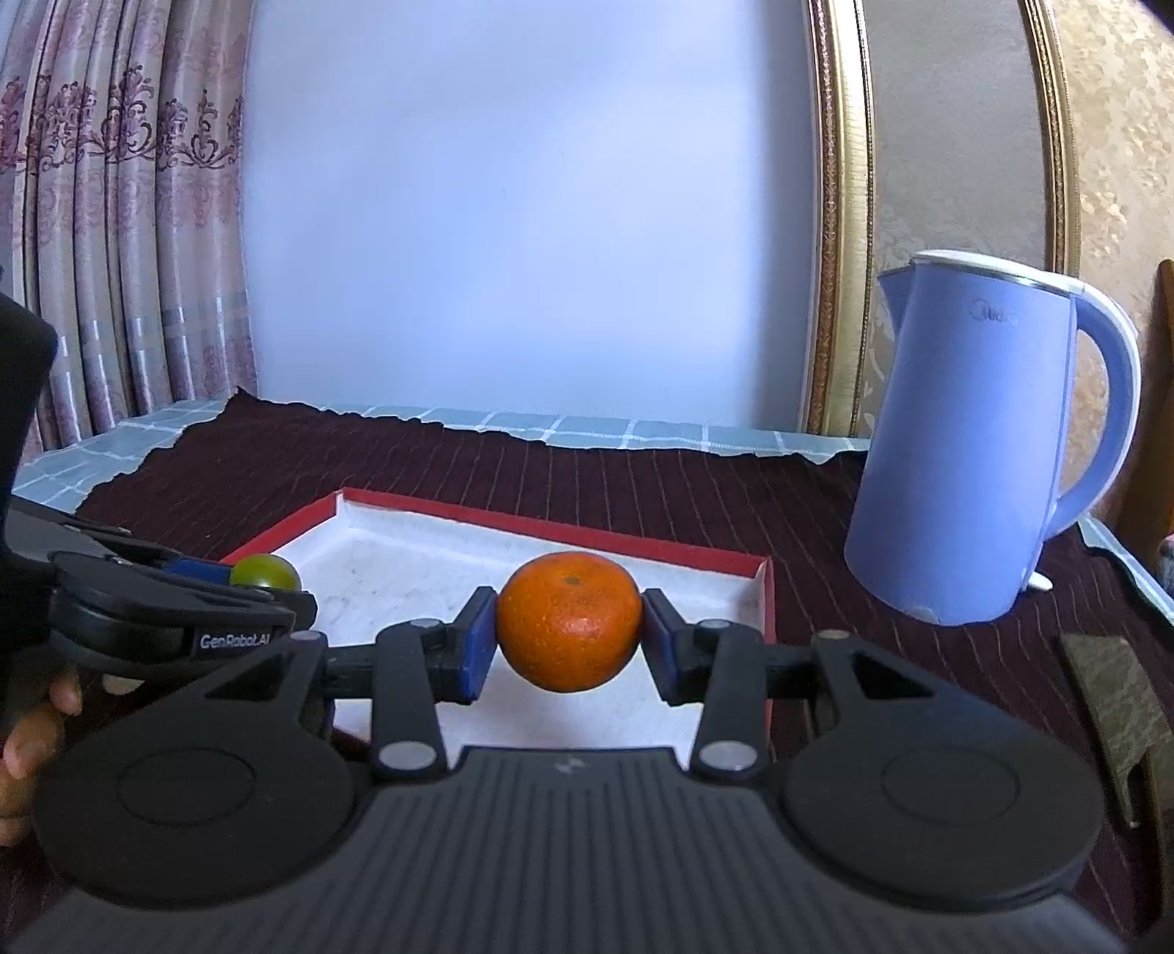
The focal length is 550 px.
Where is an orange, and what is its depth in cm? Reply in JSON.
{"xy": [569, 610], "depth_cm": 11.8}
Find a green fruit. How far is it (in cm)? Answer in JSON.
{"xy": [266, 571], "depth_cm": 20.9}
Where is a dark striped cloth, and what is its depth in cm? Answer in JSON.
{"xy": [246, 468], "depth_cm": 51.4}
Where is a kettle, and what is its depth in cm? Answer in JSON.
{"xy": [960, 501], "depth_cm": 26.6}
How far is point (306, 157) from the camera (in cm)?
91.9
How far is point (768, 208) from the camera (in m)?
0.705
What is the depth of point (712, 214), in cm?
73.8
